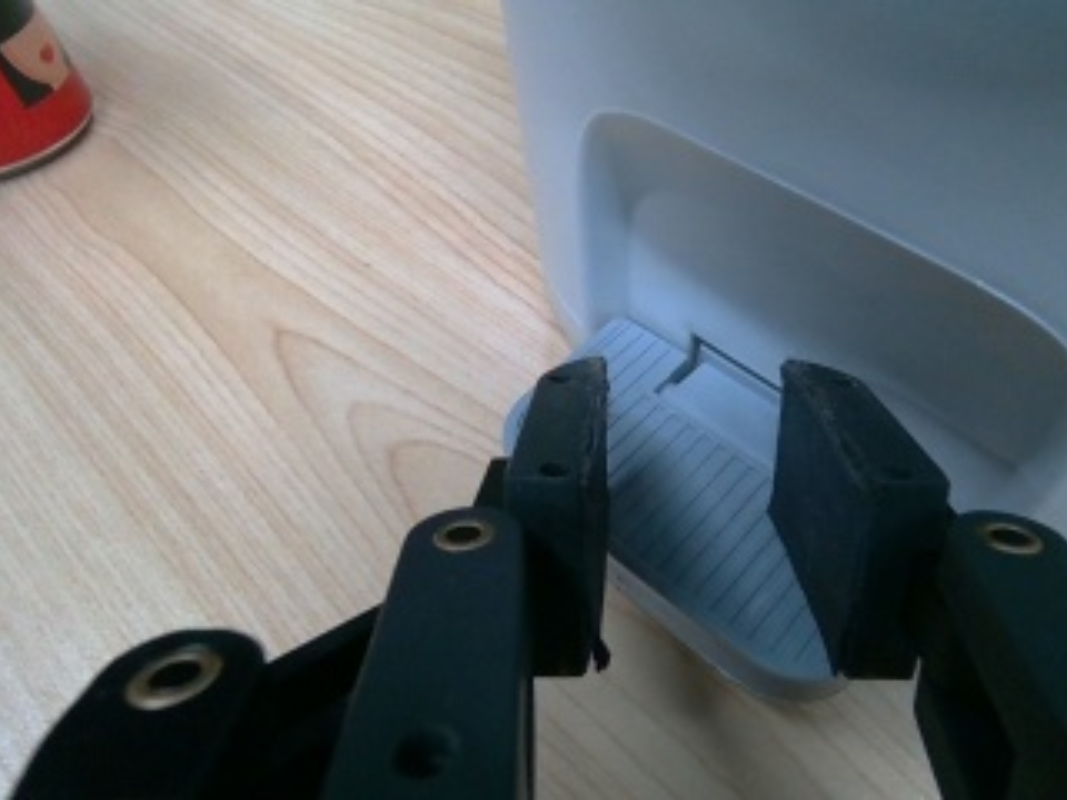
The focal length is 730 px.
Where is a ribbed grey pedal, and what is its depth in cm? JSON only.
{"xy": [701, 571], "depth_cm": 9.3}
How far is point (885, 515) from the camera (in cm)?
7.2
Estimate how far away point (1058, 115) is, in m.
0.066
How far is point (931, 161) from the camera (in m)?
0.076
